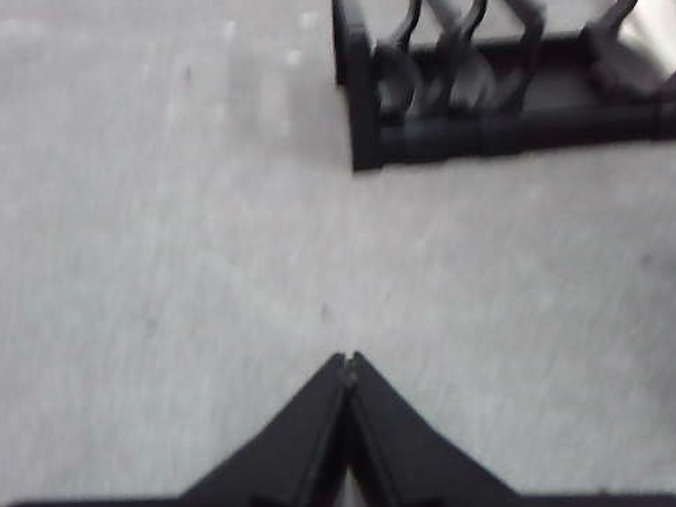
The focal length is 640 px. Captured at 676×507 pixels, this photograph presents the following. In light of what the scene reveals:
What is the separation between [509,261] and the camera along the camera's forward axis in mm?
292

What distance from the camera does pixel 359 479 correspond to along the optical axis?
0.357 ft

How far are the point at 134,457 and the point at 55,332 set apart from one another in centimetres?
7.7

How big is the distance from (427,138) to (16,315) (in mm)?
218

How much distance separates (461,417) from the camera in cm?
23.1

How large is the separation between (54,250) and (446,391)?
0.198 m

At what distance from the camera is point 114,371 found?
254 millimetres

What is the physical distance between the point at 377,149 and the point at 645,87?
16.4 cm

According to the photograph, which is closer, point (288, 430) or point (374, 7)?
point (288, 430)

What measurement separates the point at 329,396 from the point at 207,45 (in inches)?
17.22

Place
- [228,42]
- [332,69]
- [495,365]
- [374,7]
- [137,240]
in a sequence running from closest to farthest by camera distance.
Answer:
1. [495,365]
2. [137,240]
3. [332,69]
4. [228,42]
5. [374,7]

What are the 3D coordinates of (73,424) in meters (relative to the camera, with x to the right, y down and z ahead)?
(-0.096, 0.062, 0.236)

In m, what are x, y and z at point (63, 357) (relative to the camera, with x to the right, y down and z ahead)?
(-0.110, 0.042, 0.260)

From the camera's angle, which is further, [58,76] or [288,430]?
[58,76]

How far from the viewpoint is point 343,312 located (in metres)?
0.272

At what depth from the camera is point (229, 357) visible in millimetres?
256

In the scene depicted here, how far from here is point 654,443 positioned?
219 millimetres

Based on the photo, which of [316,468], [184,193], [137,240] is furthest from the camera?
[184,193]

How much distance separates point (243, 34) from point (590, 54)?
0.260m

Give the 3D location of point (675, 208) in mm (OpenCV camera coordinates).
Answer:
(167, -22, 315)

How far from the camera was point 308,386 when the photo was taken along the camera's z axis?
0.370ft

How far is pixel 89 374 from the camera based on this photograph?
0.253 metres

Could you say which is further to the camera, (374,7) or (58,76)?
(374,7)
